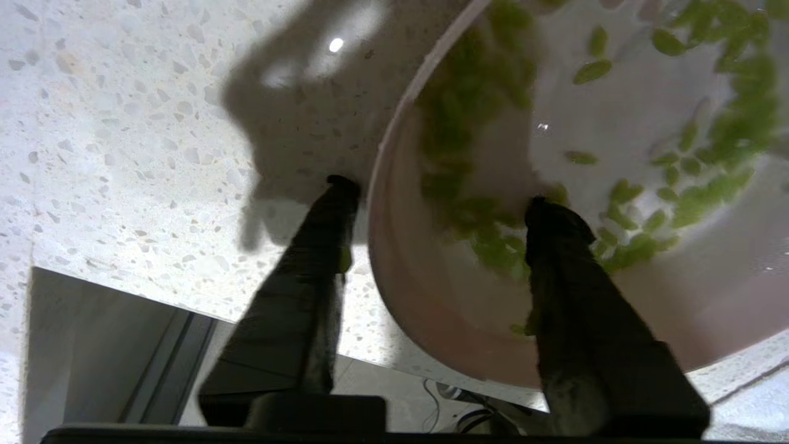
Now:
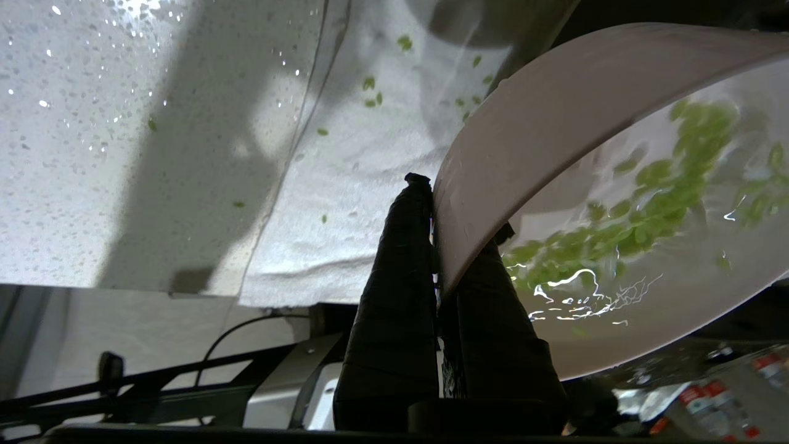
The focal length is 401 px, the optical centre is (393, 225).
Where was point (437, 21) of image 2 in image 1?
out of view
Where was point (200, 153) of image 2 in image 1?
out of view
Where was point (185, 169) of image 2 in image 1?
out of view
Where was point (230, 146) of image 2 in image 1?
out of view
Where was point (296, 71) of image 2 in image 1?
out of view
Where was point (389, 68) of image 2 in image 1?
out of view
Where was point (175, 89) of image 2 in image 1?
out of view
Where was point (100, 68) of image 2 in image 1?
out of view
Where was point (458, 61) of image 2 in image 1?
out of view
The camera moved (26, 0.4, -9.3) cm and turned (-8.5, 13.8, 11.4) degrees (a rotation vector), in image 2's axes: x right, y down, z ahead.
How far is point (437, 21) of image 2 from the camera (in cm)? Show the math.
Match in image 1: out of view, so can't triangulate
Depth ≈ 26.0 cm
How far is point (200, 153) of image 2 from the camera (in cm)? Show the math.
Match in image 1: out of view, so can't triangulate
Depth ≈ 27.3 cm
